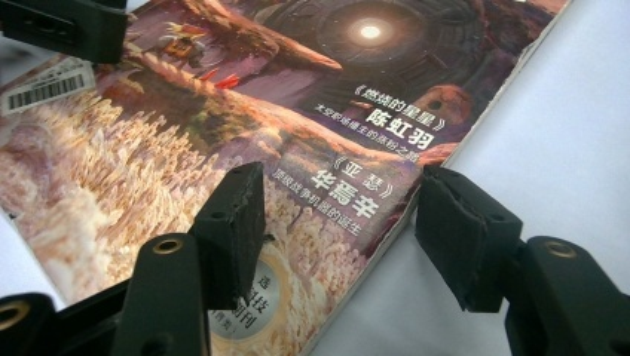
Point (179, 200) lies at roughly 10 centimetres from the camera.
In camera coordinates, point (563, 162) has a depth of 12 centimetres.
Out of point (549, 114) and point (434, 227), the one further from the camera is point (549, 114).
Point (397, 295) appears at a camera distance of 10 centimetres.
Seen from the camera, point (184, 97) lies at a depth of 14 centimetres.
